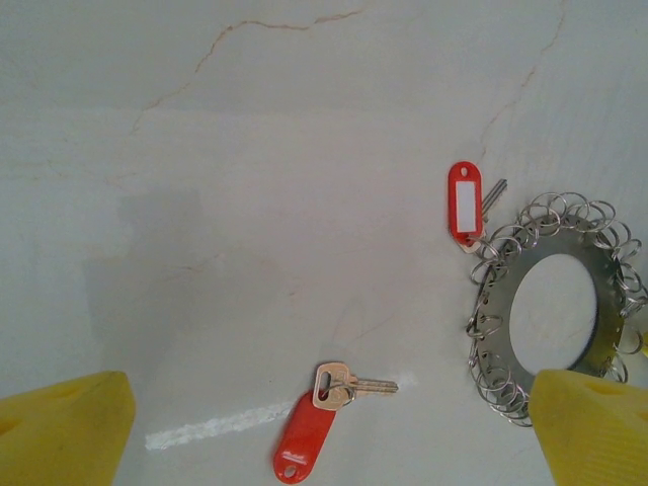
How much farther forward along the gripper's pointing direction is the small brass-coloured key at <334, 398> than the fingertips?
83 mm

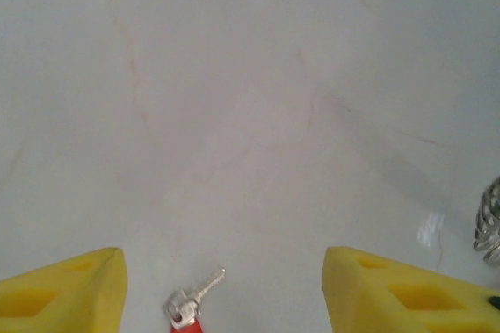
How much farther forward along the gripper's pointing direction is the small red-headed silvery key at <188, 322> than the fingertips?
93 mm

